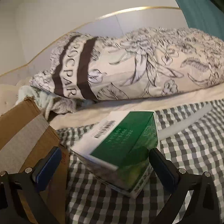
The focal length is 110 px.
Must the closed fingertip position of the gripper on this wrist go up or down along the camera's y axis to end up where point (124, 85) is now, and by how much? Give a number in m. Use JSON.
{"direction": "up", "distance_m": 0.110}

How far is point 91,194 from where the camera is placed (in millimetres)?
126

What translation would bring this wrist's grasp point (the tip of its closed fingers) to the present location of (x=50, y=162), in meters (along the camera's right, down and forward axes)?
(-0.046, 0.002, -0.053)

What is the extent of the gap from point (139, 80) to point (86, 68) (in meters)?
0.147

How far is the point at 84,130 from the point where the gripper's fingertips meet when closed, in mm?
152

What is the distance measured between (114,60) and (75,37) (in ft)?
0.825

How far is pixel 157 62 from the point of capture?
24.7 cm

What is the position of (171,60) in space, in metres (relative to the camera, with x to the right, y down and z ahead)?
(0.170, -0.145, 0.240)

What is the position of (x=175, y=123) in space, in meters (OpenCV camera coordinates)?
(0.132, 0.021, 0.192)

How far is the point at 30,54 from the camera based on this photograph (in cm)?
100.2

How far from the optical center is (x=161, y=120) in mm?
215

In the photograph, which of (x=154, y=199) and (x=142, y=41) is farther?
(x=142, y=41)

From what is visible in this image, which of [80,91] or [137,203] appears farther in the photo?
[80,91]

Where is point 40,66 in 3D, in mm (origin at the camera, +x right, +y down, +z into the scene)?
(-931, -629, 1096)

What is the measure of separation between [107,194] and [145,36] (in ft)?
1.466

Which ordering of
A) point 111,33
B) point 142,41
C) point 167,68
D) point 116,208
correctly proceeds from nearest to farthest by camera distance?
point 116,208 < point 167,68 < point 142,41 < point 111,33

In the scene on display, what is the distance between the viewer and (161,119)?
21.6cm

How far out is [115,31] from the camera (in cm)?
80.6

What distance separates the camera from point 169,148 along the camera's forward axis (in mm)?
153

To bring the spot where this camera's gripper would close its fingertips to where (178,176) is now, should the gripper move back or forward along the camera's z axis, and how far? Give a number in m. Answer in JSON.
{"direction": "back", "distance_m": 0.069}

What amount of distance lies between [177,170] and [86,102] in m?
0.426

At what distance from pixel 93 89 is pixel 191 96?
29.1 cm

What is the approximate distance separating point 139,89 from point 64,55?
266 mm

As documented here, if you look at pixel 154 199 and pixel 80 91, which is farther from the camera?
pixel 80 91

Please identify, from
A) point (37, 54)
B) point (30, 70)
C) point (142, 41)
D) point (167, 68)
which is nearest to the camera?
point (167, 68)

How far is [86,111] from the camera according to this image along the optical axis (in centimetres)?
39.8

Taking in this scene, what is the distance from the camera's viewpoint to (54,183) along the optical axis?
0.117m
